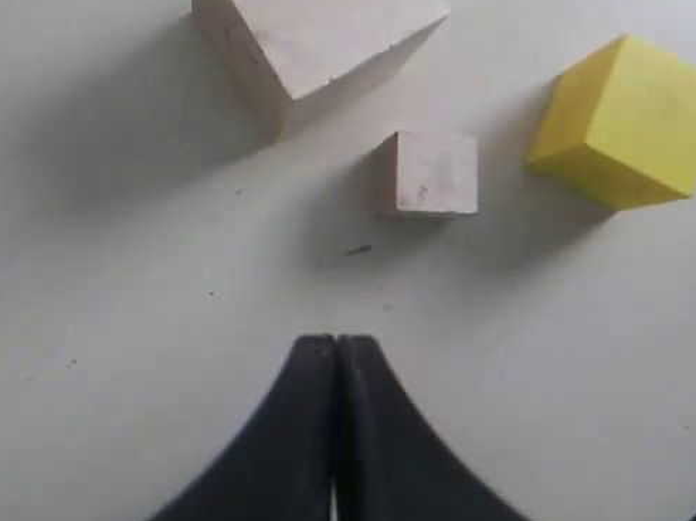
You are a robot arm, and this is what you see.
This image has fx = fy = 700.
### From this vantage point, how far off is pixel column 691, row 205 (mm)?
404

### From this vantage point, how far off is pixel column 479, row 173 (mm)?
378

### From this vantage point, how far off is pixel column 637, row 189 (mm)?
352

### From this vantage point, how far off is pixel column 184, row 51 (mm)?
347

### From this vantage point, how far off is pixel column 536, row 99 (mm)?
388

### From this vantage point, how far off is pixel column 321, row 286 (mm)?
356

